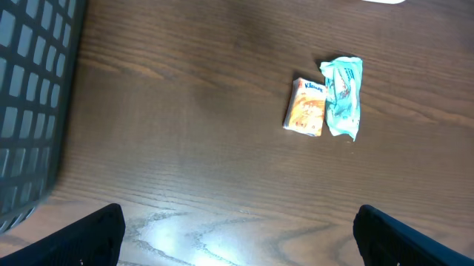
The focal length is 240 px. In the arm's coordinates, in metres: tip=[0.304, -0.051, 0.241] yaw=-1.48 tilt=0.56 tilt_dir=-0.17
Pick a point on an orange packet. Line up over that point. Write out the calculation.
Orange packet: pixel (305, 114)
Spot straight below the gripper: (209, 171)
Gap right in the image: about 0.128 m
Gap up in the image: about 0.081 m
Image right, in the arm's axes = (cos(yaw), sin(yaw)) = (cos(-1.48), sin(-1.48)) = (0.091, -0.996)
Image up, in the arm's axes = (-sin(yaw), cos(yaw)) = (0.996, 0.091)
Move = gap right * image right + gap up * image up = 0.128 * (0.091, -0.996) + 0.081 * (0.996, 0.091) = (0.092, -0.120) m
Goal = tip + move = (0.304, -0.051) + (0.092, -0.120) = (0.396, -0.171) m
Length of the move = sqrt(0.092^2 + (-0.120)^2) = 0.151 m
Already lined up (within 0.02 m)? 0.151 >= 0.02, so no
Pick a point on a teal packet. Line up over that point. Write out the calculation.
Teal packet: pixel (341, 70)
Spot straight below the gripper: (209, 171)
Gap right in the image: about 0.180 m
Gap up in the image: about 0.143 m
Image right, in the arm's axes = (cos(yaw), sin(yaw)) = (cos(-1.48), sin(-1.48)) = (0.091, -0.996)
Image up, in the arm's axes = (-sin(yaw), cos(yaw)) = (0.996, 0.091)
Move = gap right * image right + gap up * image up = 0.180 * (0.091, -0.996) + 0.143 * (0.996, 0.091) = (0.159, -0.166) m
Goal = tip + move = (0.304, -0.051) + (0.159, -0.166) = (0.463, -0.217) m
Length of the move = sqrt(0.159^2 + (-0.166)^2) = 0.230 m
Already lined up (within 0.02 m)? 0.230 >= 0.02, so no
